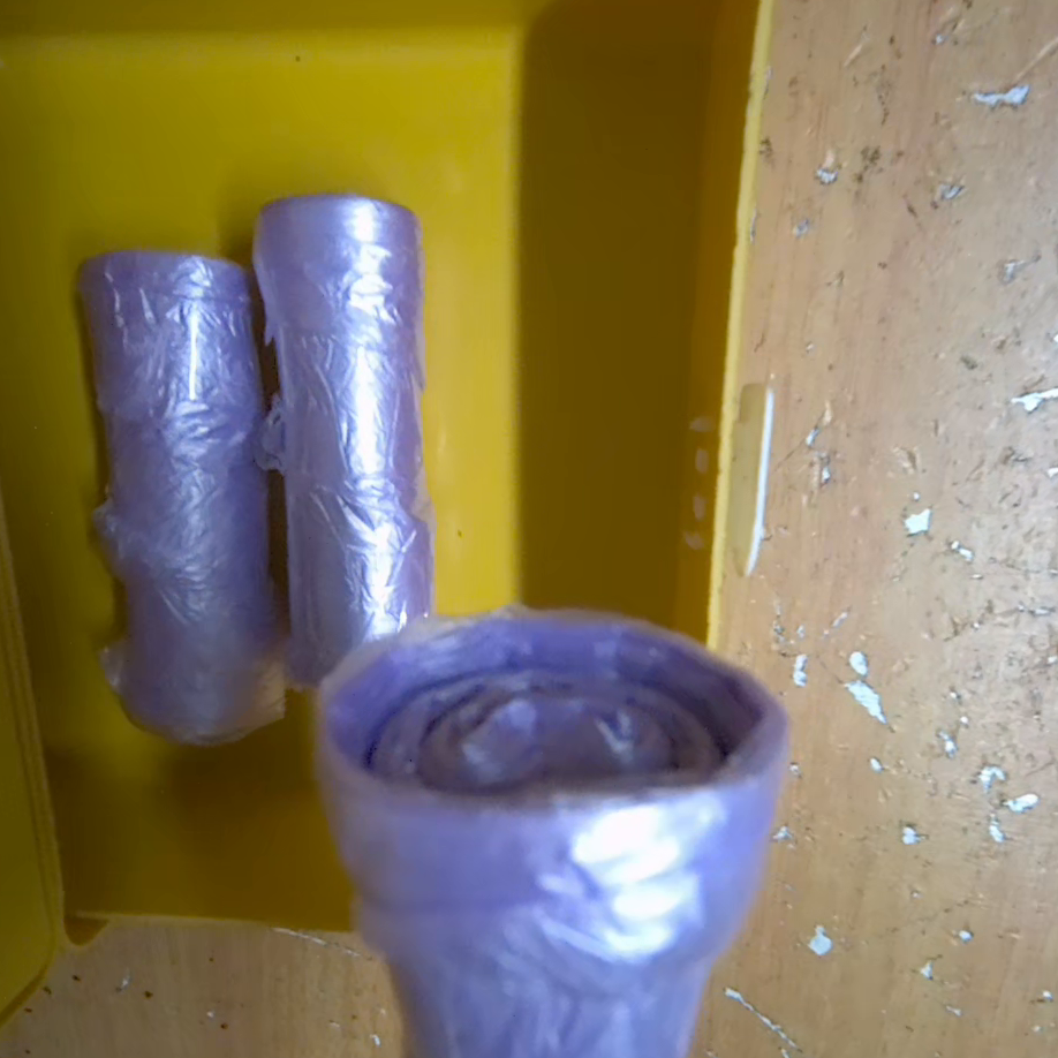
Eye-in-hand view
The estimated depth of the purple roll near <191, 669> from the camera is 181 mm.
The real width of the purple roll near <191, 669> is roughly 35 mm.
